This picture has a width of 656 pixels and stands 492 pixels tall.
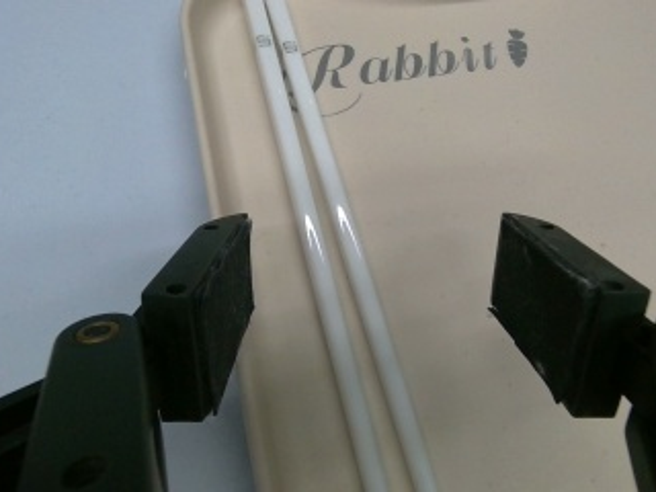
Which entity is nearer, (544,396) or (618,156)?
(544,396)

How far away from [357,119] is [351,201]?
1.26 inches

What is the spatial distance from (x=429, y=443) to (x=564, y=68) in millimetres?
150

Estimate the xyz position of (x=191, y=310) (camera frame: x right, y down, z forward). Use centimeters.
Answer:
(-2.1, 1.0, 7.1)

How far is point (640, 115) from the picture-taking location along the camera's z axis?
0.541ft

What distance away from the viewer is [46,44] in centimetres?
15.7

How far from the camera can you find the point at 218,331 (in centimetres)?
8.0

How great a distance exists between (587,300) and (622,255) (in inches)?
3.45

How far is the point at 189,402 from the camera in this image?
7.4 centimetres

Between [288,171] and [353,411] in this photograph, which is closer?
[353,411]

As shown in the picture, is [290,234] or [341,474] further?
[290,234]

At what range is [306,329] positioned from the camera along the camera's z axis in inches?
4.83

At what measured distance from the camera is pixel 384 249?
0.134m

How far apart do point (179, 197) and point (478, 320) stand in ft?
0.320

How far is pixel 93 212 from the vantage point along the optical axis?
0.442 ft

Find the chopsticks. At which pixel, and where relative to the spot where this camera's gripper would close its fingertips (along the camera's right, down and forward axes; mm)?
(320, 255), offset (-11, 7, 23)

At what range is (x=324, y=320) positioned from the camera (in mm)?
123

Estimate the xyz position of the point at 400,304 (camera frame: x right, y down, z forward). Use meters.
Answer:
(0.021, 0.017, 0.128)
